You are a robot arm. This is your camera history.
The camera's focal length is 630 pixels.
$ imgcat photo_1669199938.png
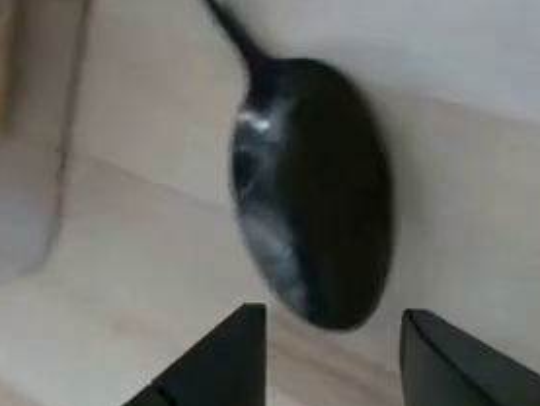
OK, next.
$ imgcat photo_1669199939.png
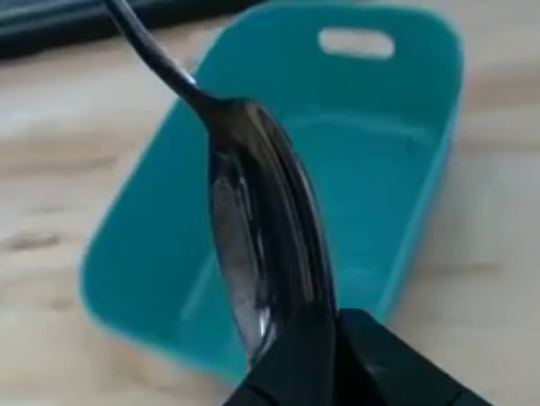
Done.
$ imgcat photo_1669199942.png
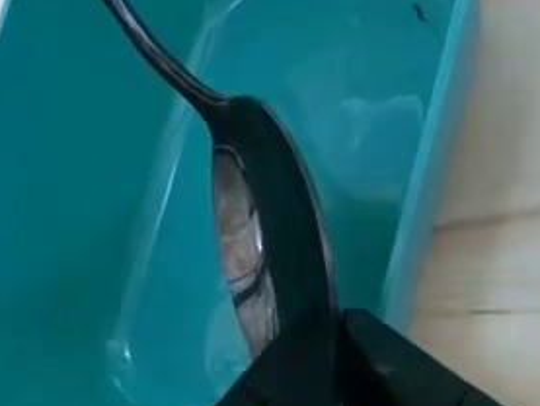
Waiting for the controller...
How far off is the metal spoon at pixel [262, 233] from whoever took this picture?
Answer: The camera is 11.3 centimetres from the metal spoon at pixel [262, 233].
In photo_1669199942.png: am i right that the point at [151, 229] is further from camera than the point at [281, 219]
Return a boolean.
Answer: true
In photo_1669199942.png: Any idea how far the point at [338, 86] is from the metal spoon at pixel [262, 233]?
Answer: About 7.3 centimetres.
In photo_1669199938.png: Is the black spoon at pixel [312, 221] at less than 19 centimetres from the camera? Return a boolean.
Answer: true
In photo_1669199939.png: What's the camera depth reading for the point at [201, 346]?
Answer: Its depth is about 25.6 centimetres.
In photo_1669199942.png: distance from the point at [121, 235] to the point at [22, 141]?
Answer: Around 4.0 centimetres, point to point.
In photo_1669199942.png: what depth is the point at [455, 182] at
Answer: It's roughly 15.3 centimetres from the lens.
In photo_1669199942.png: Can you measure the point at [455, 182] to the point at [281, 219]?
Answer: Roughly 6.0 centimetres.
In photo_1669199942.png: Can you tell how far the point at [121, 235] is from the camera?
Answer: Estimated at 18.2 centimetres.
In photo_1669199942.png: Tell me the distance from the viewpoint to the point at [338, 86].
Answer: About 17.3 centimetres from the camera.
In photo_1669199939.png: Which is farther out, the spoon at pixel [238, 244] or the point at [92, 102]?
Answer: The point at [92, 102], by depth.
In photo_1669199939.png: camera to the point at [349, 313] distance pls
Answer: Looks like 10.0 centimetres.
